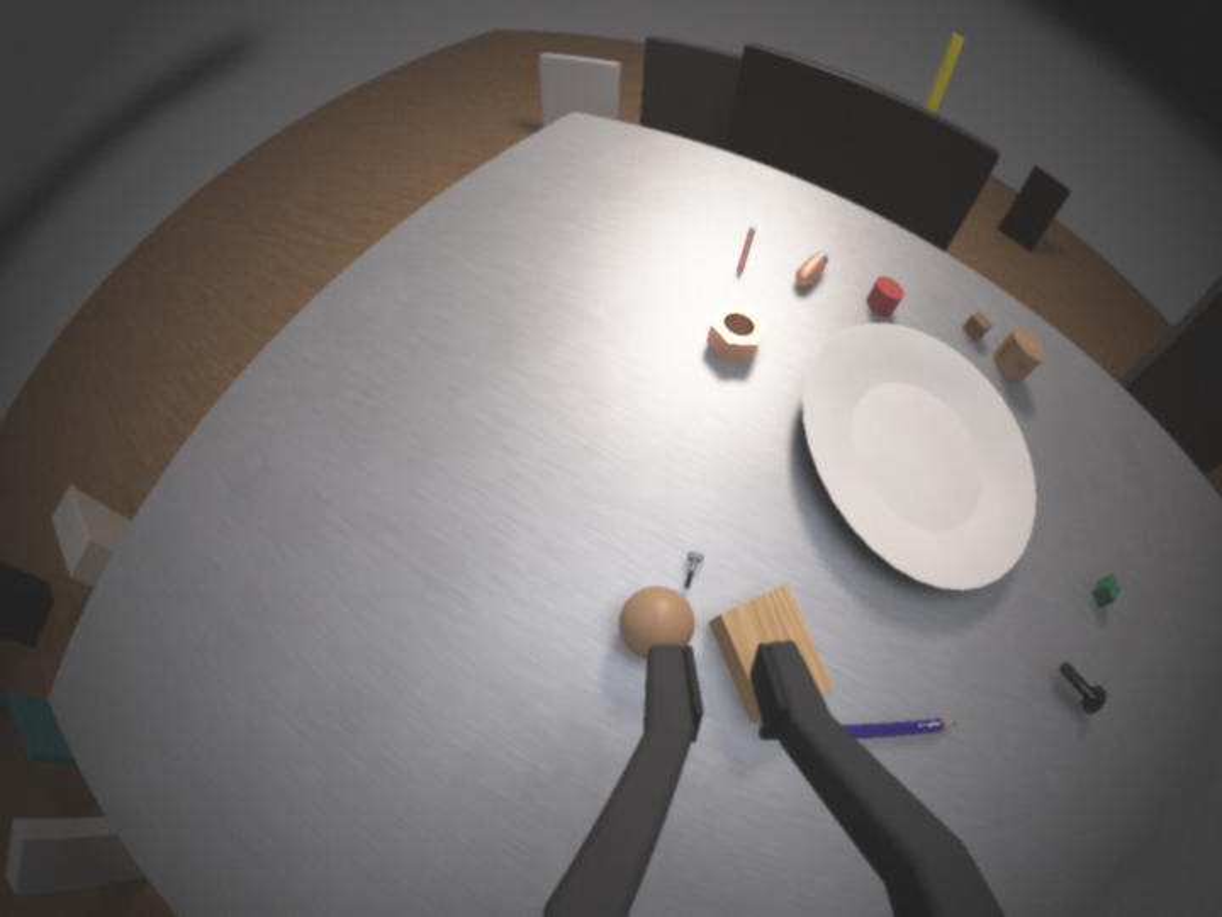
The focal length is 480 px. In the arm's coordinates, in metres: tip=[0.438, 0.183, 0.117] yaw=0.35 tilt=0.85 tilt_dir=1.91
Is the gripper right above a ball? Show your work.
Ball: at (655, 620)
Where the gripper would land if lowered vertically: (663, 673)
Gap right in the image ~ -0.009 m
Gap up in the image ~ 0.025 m
Image right, in the arm's axes = (cos(yaw), sin(yaw)) = (cos(0.35), sin(0.35)) = (0.939, 0.343)
Image up, in the arm's axes = (-sin(yaw), cos(yaw)) = (-0.343, 0.939)
Move = gap right * image right + gap up * image up = -0.009 * (0.939, 0.343) + 0.025 * (-0.343, 0.939) = (-0.017, 0.020) m
Target = tip + move = (0.438, 0.183) + (-0.017, 0.020) = (0.421, 0.203) m
Length of the move = sqrt((-0.017)**2 + 0.020**2) = 0.026 m
Lined up (within 0.02 m)? 0.026 >= 0.02, so no
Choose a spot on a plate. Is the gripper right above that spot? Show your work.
Plate: at (920, 454)
Where the gripper would land if lowered vertically: (663, 673)
Gap right in the image ~ 0.201 m
Gap up in the image ~ 0.144 m
Image right, in the arm's axes = (cos(yaw), sin(yaw)) = (cos(0.35), sin(0.35)) = (0.939, 0.343)
Image up, in the arm's axes = (-sin(yaw), cos(yaw)) = (-0.343, 0.939)
Move = gap right * image right + gap up * image up = 0.201 * (0.939, 0.343) + 0.144 * (-0.343, 0.939) = (0.139, 0.204) m
Target = tip + move = (0.438, 0.183) + (0.139, 0.204) = (0.577, 0.387) m
Length of the move = sqrt(0.139**2 + 0.204**2) = 0.247 m
Lined up (within 0.02 m)? 0.247 >= 0.02, so no
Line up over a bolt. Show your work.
Bolt: at (695, 562)
Where the gripper would land if lowered vertically: (663, 673)
Gap right in the image ~ 0.018 m
Gap up in the image ~ 0.064 m
Image right, in the arm's axes = (cos(yaw), sin(yaw)) = (cos(0.35), sin(0.35)) = (0.939, 0.343)
Image up, in the arm's axes = (-sin(yaw), cos(yaw)) = (-0.343, 0.939)
Move = gap right * image right + gap up * image up = 0.018 * (0.939, 0.343) + 0.064 * (-0.343, 0.939) = (-0.005, 0.066) m
Target = tip + move = (0.438, 0.183) + (-0.005, 0.066) = (0.433, 0.249) m
Length of the move = sqrt((-0.005)**2 + 0.066**2) = 0.066 m
Lined up already (within 0.02 m)? 0.066 >= 0.02, so no
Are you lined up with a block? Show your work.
Block: at (764, 627)
Where the gripper would land if lowered vertically: (663, 673)
Gap right in the image ~ 0.049 m
Gap up in the image ~ 0.021 m
Image right, in the arm's axes = (cos(yaw), sin(yaw)) = (cos(0.35), sin(0.35)) = (0.939, 0.343)
Image up, in the arm's axes = (-sin(yaw), cos(yaw)) = (-0.343, 0.939)
Move = gap right * image right + gap up * image up = 0.049 * (0.939, 0.343) + 0.021 * (-0.343, 0.939) = (0.039, 0.037) m
Target = tip + move = (0.438, 0.183) + (0.039, 0.037) = (0.477, 0.220) m
Length of the move = sqrt(0.039**2 + 0.037**2) = 0.054 m
Lined up (within 0.02 m)? 0.054 >= 0.02, so no
